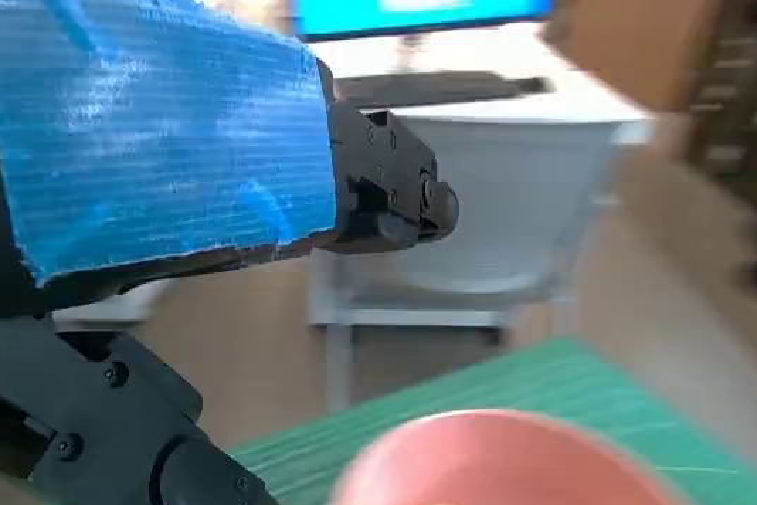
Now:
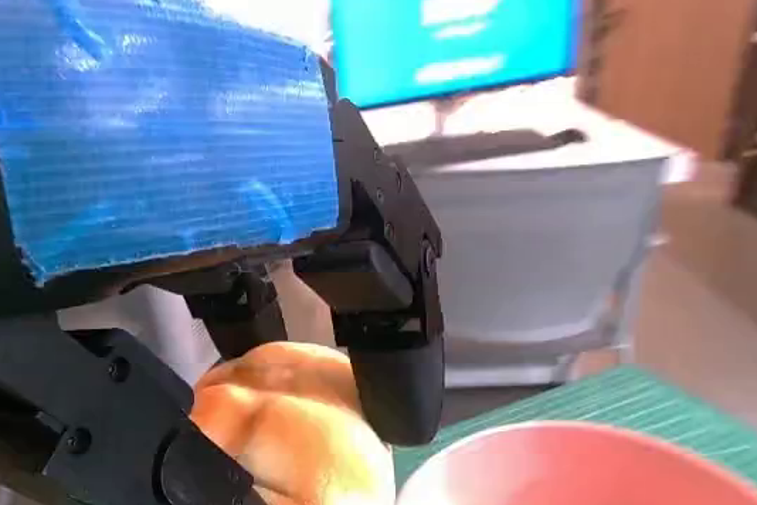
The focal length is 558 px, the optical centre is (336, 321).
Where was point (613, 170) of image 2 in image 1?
[569, 130]
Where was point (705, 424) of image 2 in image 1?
[623, 401]
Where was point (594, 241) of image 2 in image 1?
[544, 199]
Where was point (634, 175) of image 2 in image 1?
[589, 135]
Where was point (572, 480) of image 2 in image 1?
[496, 463]
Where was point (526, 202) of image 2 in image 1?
[482, 155]
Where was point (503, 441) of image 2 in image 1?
[437, 426]
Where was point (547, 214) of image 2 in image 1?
[502, 169]
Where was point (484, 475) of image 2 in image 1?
[416, 457]
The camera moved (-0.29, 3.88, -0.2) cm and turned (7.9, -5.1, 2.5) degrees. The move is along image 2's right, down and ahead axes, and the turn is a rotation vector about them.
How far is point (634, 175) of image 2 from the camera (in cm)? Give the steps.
Match in image 1: (589, 135)
Lens distortion: small
Corrected for the turn = (589, 135) rotated by (-7.9, 5.1, -2.5) degrees = (634, 199)
Parallax in y = 199 - 175 = 24 px
Pixels from centre = 199 - 321 = -122 px
Depth = (focal length * move down - pixels from centre * move ahead) / parallax = (558 * 3.88 - (-122) * (-0.2)) / 24 = (2165.04 - 24.4) / 24 = 2140.64 / 24 = 89.2 cm
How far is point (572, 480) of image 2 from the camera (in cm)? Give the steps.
Match in image 1: (496, 463)
Lens distortion: small
Corrected for the turn = (496, 463) rotated by (-7.9, 5.1, -2.5) degrees = (569, 546)
Parallax in y = 546 - 480 = 66 px
Pixels from centre = 546 - 321 = 225 px
Depth = (focal length * move down - pixels from centre * move ahead) / parallax = (558 * 3.88 - 225 * (-0.2)) / 66 = (2165.04 - (-45)) / 66 = 2210.04 / 66 = 33.5 cm
